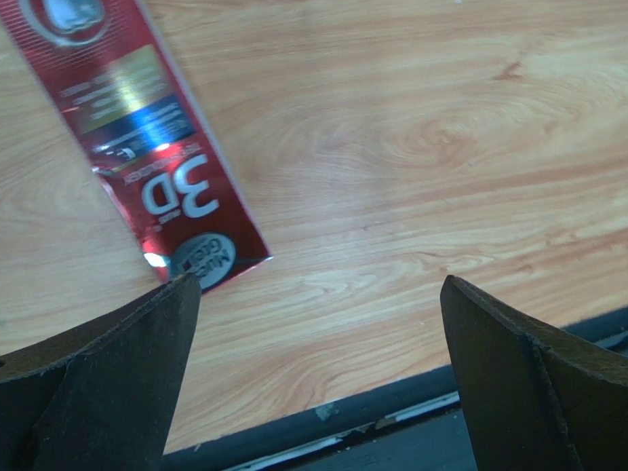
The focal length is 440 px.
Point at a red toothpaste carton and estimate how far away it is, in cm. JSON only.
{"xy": [82, 32], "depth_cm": 19.1}
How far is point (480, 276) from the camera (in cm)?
32.3
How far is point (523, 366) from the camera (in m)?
0.090
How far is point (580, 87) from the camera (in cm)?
32.2
